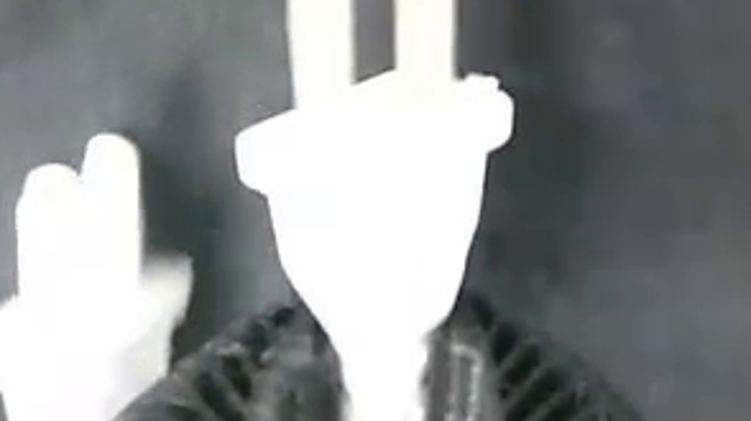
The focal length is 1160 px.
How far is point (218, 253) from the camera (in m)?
0.135
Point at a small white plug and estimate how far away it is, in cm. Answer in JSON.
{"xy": [75, 343], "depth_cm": 12.0}
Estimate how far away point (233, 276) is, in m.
0.136
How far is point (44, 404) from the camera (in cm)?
12.2
